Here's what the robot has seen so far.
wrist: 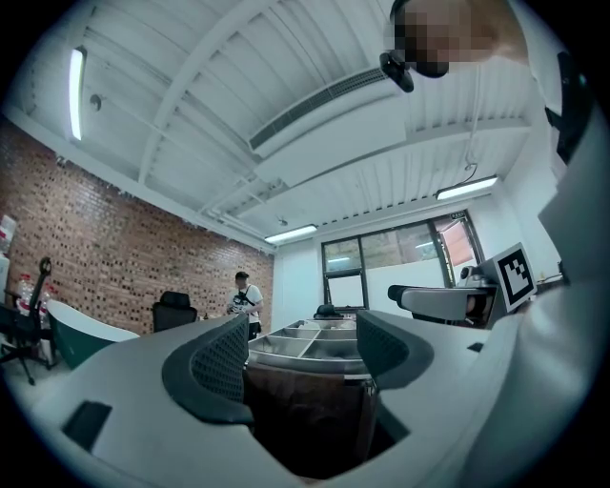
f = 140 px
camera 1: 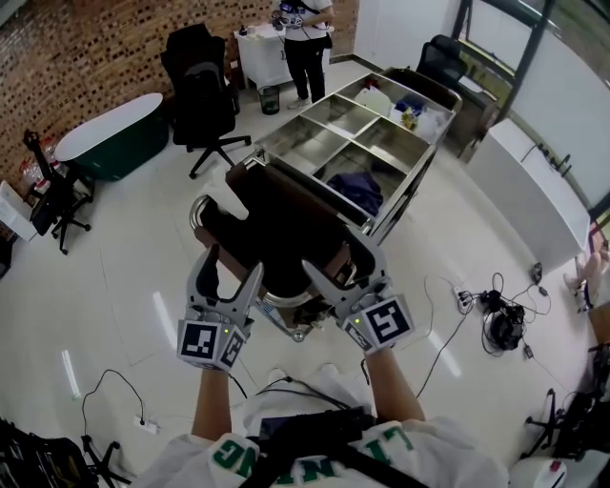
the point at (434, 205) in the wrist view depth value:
2.28m
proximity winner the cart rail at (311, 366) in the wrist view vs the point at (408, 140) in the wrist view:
the cart rail at (311, 366) in the wrist view
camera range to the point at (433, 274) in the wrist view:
2.32m
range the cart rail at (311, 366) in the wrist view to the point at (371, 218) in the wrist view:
3.03m
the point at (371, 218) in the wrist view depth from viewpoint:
2.88m
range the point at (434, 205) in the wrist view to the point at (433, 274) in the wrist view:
1.40m
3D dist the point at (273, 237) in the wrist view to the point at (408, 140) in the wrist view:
2.78m
